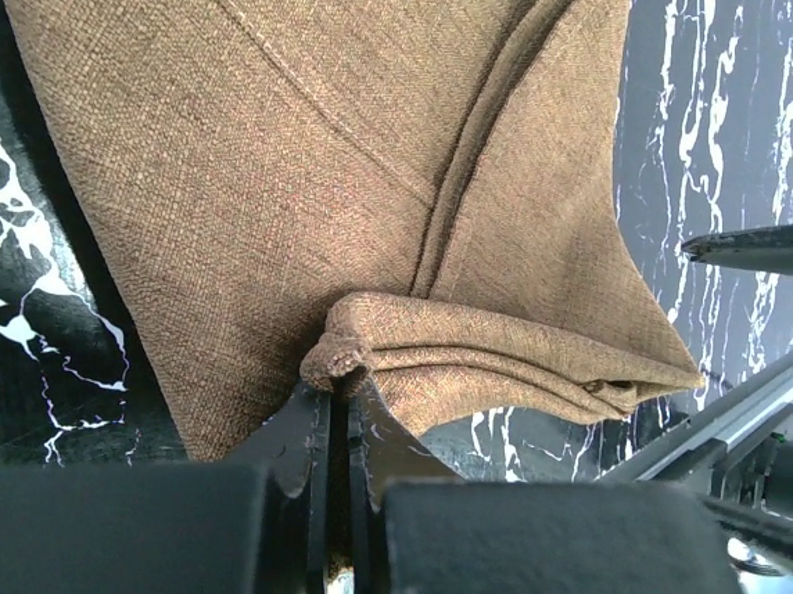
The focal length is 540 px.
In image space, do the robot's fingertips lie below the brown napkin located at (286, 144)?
yes
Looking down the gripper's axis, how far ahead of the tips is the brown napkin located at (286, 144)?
4.6 cm
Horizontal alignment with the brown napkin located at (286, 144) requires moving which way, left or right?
left
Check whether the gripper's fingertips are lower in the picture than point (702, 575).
no
